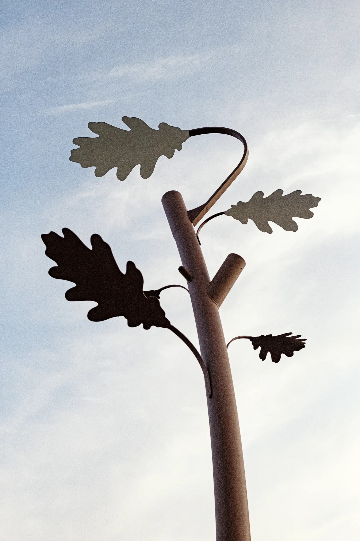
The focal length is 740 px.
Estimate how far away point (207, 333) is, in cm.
484.7
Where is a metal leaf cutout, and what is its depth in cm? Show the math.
Location: (101, 280)
Opposite edges: (41, 235), (168, 327)
Size in pixels = sqrt((168 - 41)^2 + (327 - 235)^2) = 157 px
True size: about 95.1 cm
Distance from the camera = focal length * true size / size in pixels = 740 * 95.1 / 157 = 448.2 cm
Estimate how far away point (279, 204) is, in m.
6.092
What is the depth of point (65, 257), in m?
4.403
